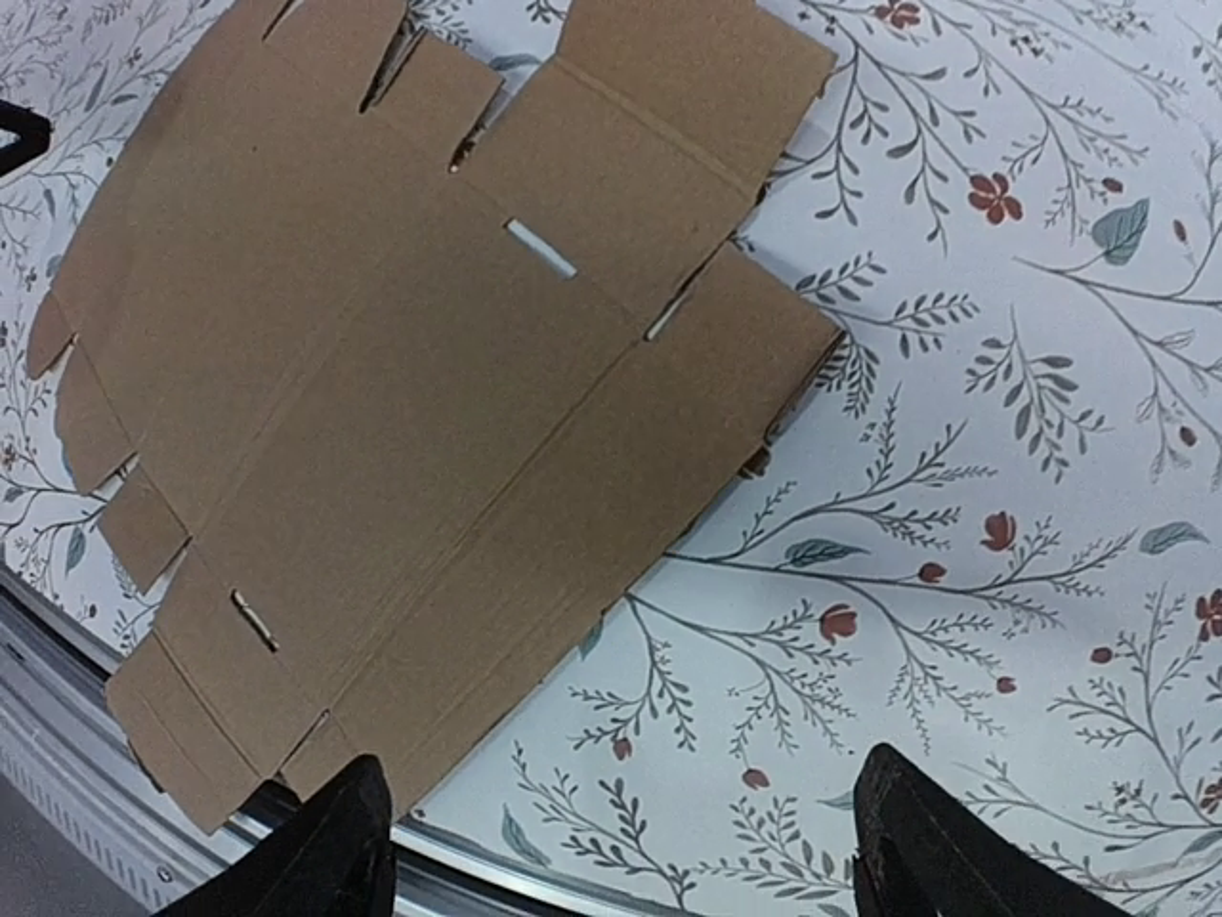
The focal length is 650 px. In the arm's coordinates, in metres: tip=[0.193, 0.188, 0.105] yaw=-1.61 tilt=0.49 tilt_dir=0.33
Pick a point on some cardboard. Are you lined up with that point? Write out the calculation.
Cardboard: pixel (409, 434)
Where the gripper would land: (681, 635)
Gap right in the image ≈ -0.088 m
Gap up in the image ≈ 0.063 m
Image right, in the arm's axes = (cos(yaw), sin(yaw)) = (cos(-1.61), sin(-1.61)) = (-0.039, -0.999)
Image up, in the arm's axes = (-sin(yaw), cos(yaw)) = (0.999, -0.039)
Move = gap right × image right + gap up × image up = -0.088 × (-0.039, -0.999) + 0.063 × (0.999, -0.039) = (0.066, 0.085) m
New position = tip + move = (0.193, 0.188) + (0.066, 0.085) = (0.259, 0.273) m
Distance to move = √(0.066² + 0.085²) = 0.108 m
Lined up (within 0.02 m)? 0.108 ≥ 0.02, so no
